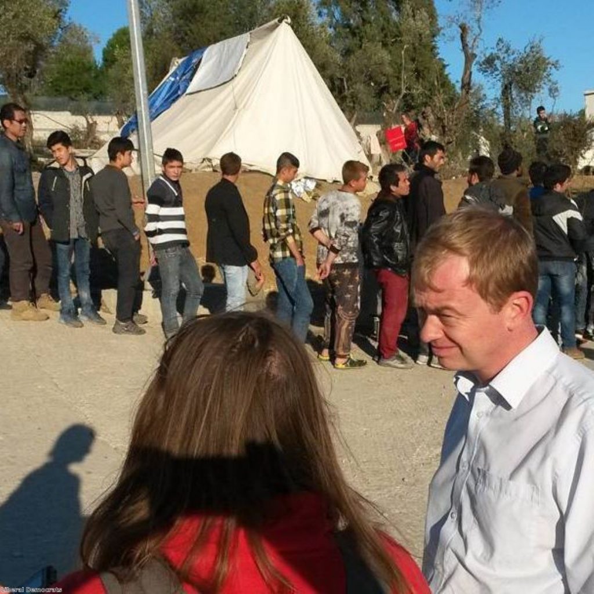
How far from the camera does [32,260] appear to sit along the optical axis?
863 cm

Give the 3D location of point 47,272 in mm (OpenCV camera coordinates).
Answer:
(-2607, -251, 8898)

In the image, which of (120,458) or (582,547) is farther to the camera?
(120,458)

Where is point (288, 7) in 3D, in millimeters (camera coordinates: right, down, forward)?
(-357, -11495, 33812)

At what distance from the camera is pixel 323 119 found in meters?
19.7

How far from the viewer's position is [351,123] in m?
29.5

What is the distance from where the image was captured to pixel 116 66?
124 feet

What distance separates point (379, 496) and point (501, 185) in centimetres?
468

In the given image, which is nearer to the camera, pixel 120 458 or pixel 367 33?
pixel 120 458

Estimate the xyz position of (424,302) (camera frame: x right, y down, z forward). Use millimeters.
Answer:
(308, 13, 2062)

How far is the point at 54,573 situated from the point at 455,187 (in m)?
17.1

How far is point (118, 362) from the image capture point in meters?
7.30

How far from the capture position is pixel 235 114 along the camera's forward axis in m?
18.6

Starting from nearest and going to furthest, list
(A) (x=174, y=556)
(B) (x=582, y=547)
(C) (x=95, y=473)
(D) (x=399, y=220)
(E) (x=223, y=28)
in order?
1. (A) (x=174, y=556)
2. (B) (x=582, y=547)
3. (C) (x=95, y=473)
4. (D) (x=399, y=220)
5. (E) (x=223, y=28)

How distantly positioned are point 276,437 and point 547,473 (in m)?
0.60

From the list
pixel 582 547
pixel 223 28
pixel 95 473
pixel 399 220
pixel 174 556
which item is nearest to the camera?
pixel 174 556

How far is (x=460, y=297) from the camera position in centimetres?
198

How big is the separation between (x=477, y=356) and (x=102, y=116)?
4372cm

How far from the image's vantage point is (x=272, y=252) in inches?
295

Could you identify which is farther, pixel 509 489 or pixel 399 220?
pixel 399 220

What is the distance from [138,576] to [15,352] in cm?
637

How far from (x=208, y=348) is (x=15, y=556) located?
111 inches

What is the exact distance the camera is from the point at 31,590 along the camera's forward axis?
1662 mm
